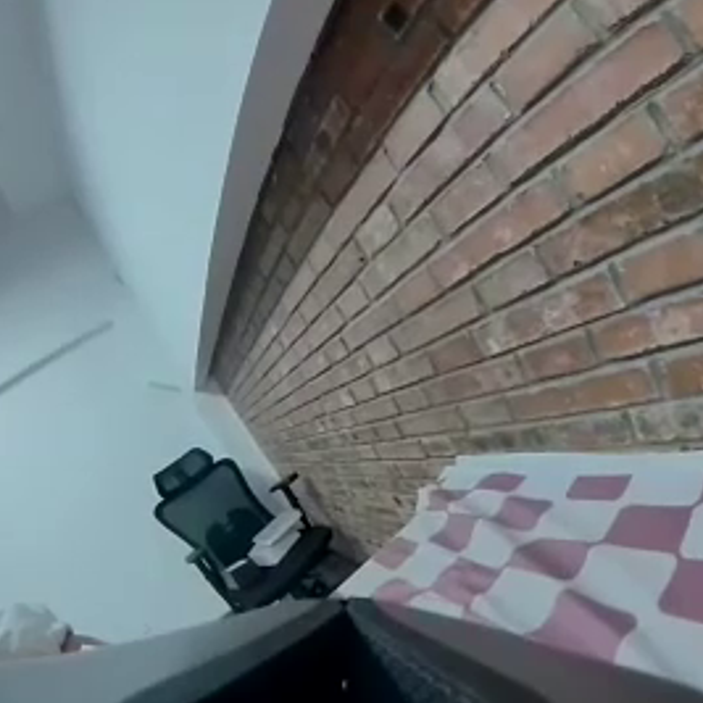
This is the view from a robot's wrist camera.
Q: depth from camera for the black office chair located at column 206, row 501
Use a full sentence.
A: The range from the camera to the black office chair located at column 206, row 501 is 205.3 cm.
